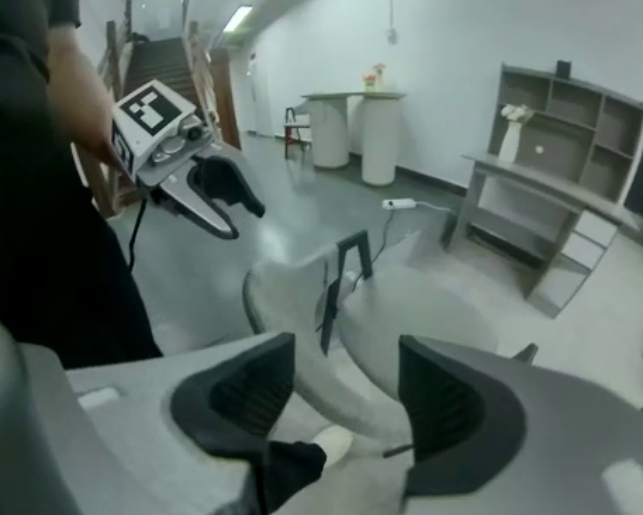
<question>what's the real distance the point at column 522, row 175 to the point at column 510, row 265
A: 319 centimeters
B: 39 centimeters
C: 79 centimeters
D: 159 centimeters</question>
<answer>C</answer>
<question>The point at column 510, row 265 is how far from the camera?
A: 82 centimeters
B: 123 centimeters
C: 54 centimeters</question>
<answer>B</answer>
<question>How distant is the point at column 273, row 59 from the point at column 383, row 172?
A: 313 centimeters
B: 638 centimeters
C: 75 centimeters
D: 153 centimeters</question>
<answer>A</answer>
